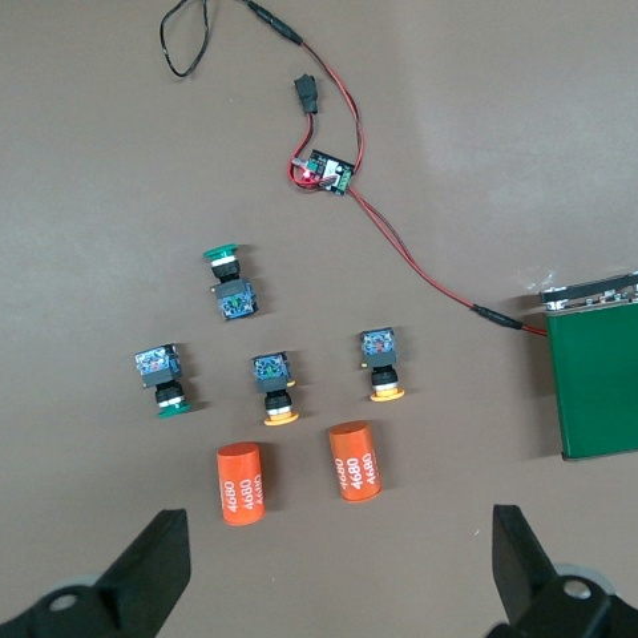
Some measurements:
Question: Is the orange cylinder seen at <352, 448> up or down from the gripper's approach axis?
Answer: down

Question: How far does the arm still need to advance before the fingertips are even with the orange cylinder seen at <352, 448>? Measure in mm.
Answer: 385 millimetres

